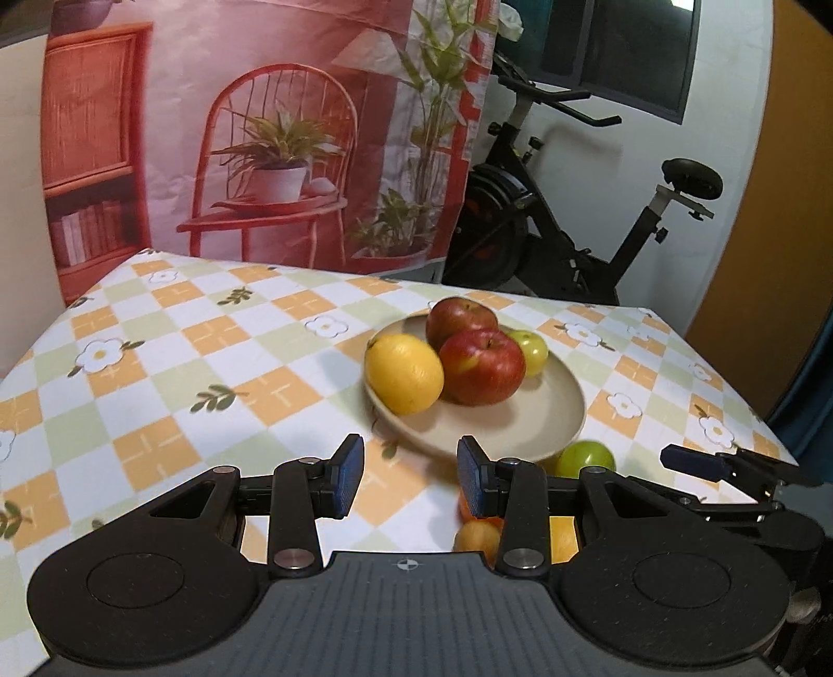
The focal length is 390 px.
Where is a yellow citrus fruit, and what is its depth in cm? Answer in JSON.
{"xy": [404, 373], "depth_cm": 27.2}
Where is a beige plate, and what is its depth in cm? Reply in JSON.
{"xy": [521, 433], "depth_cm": 30.3}
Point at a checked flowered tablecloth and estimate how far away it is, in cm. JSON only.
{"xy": [235, 376], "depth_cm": 30.6}
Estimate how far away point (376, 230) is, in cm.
111.4
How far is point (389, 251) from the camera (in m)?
1.20
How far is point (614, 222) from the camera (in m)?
1.27
